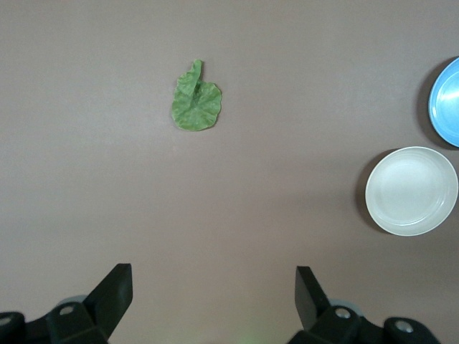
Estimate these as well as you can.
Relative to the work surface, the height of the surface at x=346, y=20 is 0.000 m.
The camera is 0.614 m above the work surface.
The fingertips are 0.461 m off the work surface.
